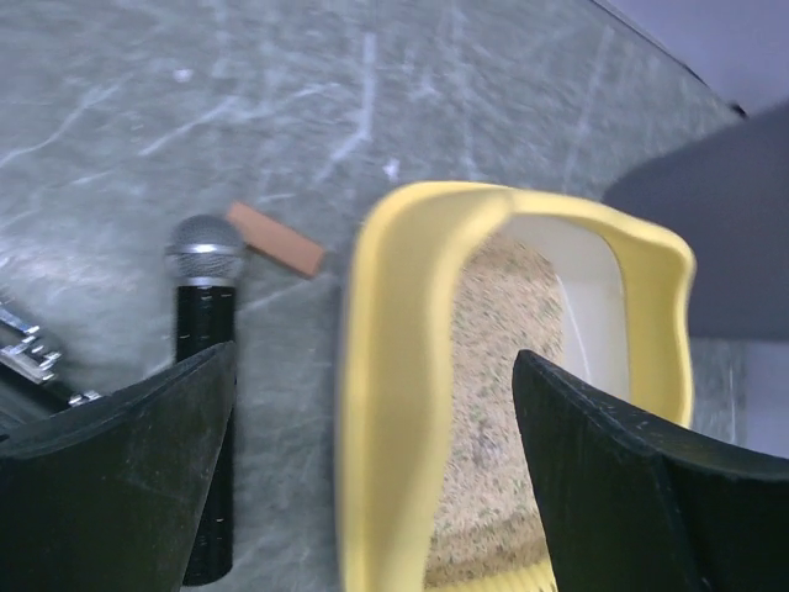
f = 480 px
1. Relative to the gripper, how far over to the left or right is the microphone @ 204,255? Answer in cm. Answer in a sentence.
The arm's lateral step to align the jaws with the microphone @ 204,255 is 11.3 centimeters left.
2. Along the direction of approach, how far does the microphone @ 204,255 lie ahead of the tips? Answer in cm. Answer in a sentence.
Measured along the approach axis, the fingertips are short of the microphone @ 204,255 by 12.8 centimeters.
